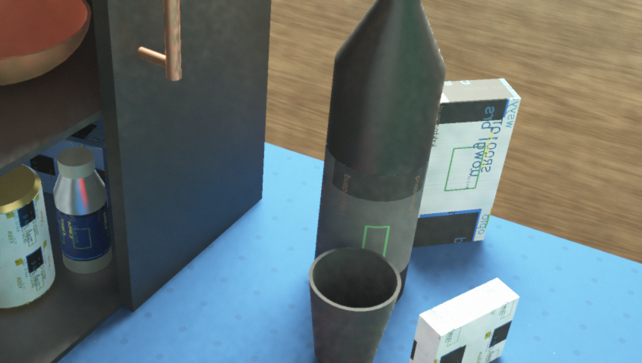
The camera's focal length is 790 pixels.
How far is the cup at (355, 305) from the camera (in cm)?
61.9
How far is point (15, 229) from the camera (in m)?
0.637
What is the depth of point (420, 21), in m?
0.584
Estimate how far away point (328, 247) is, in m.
0.697
